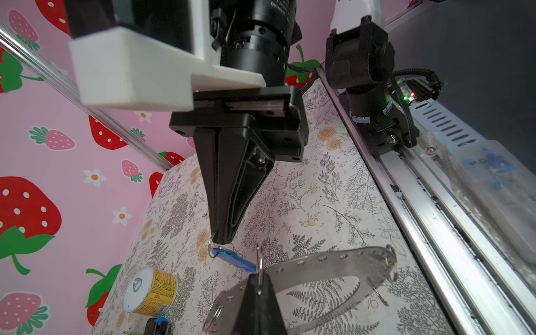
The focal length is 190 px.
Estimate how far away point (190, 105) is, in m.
0.08
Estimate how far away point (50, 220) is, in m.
0.50
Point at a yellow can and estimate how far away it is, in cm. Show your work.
Position in the image: (151, 291)
Edge pixels: (128, 287), (174, 299)
Span in the image = sqrt((174 - 128)**2 + (299 - 287)**2) = 48 px
True span ~ 9.5 cm
Distance from the camera = focal length * true span / span in the image = 190 * 9.5 / 48 = 37.6 cm
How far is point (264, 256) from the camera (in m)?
0.32
